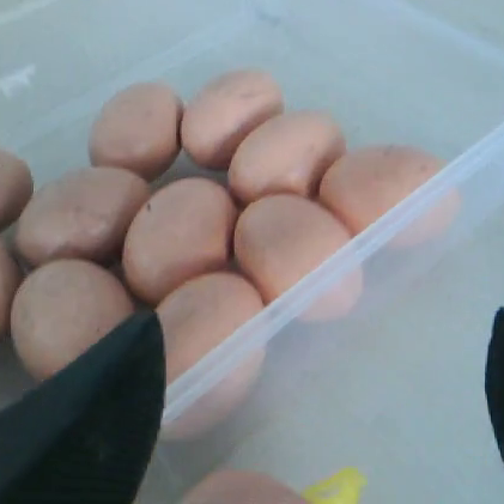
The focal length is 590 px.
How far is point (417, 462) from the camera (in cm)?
20.5
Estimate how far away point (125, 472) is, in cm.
10.0
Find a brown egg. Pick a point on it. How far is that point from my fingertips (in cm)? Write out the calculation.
Where the fingertips would meet: at (324, 349), depth: about 12.0 cm
Brown egg: at (242, 97), depth: about 27.9 cm
Ahead = object depth - fingertip depth = 27.9 - 12.0 = 15.9 cm
Right of the fingertips: about -4.0 cm
Down from the fingertips: about -7.7 cm
Total distance = sqrt(ahead^2 + right^2 + down^2) = sqrt(15.9^2 + (-4.0)^2 + (-7.7)^2) = 18.1 cm
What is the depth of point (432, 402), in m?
0.22
